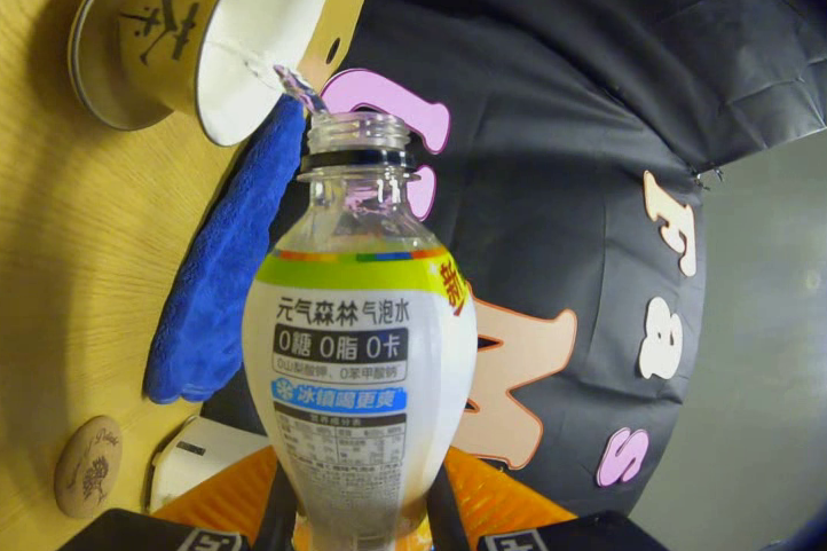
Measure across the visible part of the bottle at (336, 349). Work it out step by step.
Physical size: about 5.5 cm
Opposite edges: (243, 349), (477, 349)
Apparent size = 477 - 243 = 234 px
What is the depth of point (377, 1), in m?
0.642
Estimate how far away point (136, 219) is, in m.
0.172
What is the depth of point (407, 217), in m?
0.090
